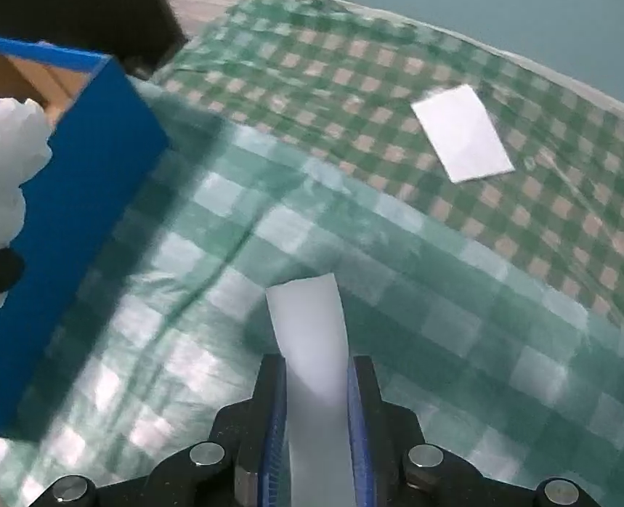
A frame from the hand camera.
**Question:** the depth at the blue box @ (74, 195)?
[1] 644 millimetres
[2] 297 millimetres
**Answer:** [2] 297 millimetres

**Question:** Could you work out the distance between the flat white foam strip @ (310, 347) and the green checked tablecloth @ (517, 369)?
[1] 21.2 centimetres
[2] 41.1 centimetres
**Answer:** [1] 21.2 centimetres

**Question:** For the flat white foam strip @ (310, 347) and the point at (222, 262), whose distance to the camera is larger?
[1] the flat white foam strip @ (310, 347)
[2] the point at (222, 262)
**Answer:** [2] the point at (222, 262)

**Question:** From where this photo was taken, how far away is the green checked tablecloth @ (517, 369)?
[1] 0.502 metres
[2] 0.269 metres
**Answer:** [2] 0.269 metres

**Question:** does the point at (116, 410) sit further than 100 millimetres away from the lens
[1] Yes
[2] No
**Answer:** [1] Yes

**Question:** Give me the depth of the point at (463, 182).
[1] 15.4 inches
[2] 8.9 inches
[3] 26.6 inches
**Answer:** [3] 26.6 inches

